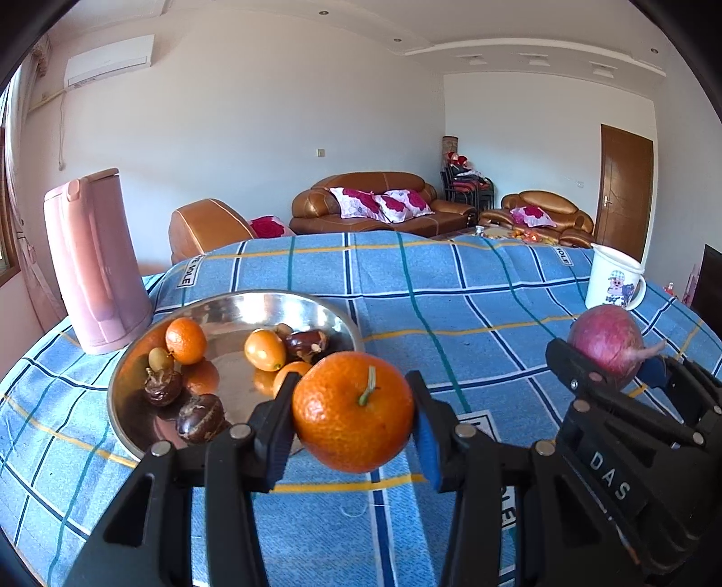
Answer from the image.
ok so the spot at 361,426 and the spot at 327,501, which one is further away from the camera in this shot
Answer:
spot at 327,501
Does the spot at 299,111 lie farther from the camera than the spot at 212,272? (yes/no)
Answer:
yes
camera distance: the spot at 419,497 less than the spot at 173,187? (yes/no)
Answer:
yes
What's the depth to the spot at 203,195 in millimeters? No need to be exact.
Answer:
1967
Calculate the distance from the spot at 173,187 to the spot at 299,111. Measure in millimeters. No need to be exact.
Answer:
1426
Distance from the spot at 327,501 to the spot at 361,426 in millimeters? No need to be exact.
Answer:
93
